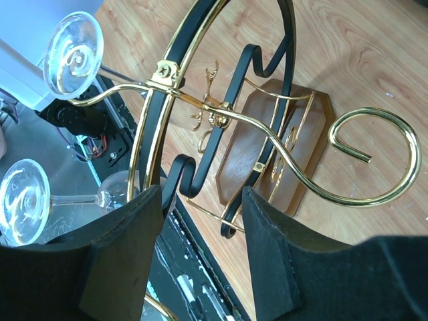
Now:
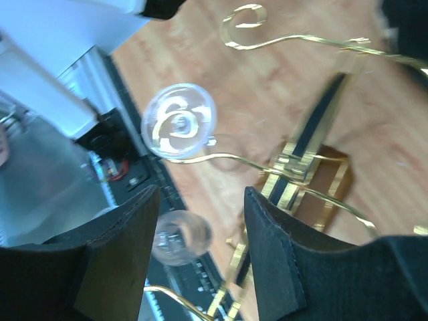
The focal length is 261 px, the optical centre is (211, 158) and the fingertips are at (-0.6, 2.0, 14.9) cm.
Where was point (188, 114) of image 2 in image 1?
[84, 49]
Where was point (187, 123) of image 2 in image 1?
[83, 59]
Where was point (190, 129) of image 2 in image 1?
[86, 64]
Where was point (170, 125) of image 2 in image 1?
[71, 64]
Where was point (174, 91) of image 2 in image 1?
[69, 24]
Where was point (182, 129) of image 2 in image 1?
[80, 66]
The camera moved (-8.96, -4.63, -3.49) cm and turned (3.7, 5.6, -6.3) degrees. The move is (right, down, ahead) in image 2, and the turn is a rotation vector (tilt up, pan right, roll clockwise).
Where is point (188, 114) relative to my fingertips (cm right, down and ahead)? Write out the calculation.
Same point in image 1: (84, 49)
Lens distortion: small
Corrected for the turn = (84, 49) rotated by (-3.7, -5.6, 6.3) degrees = (67, 48)
Disparity in x = 67 - 188 = -121 px
Pixels from centre = 67 - 211 = -144 px
Depth = (focal length * move right - pixels from centre * move ahead) / disparity = (261 * (-8.96) - (-144) * (-3.49)) / (-121) = (-2338.56 - 502.56) / (-121) = -2841.12 / (-121) = 23.5 cm
Right of the camera = (x - centre x) * depth / focal length = (188 - 211) * 23.5 / 261 = -2.1 cm
Down from the camera = (y - centre y) * depth / focal length = (114 - 158) * 23.5 / 261 = -4.0 cm
Offset = (right, down, depth) - fingertips = (-2.1, -4.0, 23.5) - (-0.6, 2.0, 14.9) = (-1.5, -6.0, 8.6) cm
Would the fingertips close on that exact spot? no
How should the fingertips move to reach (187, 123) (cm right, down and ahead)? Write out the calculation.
Same point in image 1: (83, 59)
Lens distortion: small
Corrected for the turn = (83, 59) rotated by (-3.7, -5.6, 6.3) degrees = (65, 58)
Disparity in x = 65 - 187 = -122 px
Pixels from centre = 65 - 211 = -146 px
Depth = (focal length * move right - pixels from centre * move ahead) / disparity = (261 * (-8.96) - (-146) * (-3.49)) / (-122) = (-2338.56 - 509.54) / (-122) = -2848.1 / (-122) = 23.3 cm
Right of the camera = (x - centre x) * depth / focal length = (187 - 211) * 23.3 / 261 = -2.1 cm
Down from the camera = (y - centre y) * depth / focal length = (123 - 158) * 23.3 / 261 = -3.1 cm
Offset = (right, down, depth) - fingertips = (-2.1, -3.1, 23.3) - (-0.6, 2.0, 14.9) = (-1.5, -5.1, 8.4) cm
Would the fingertips close on that exact spot? no
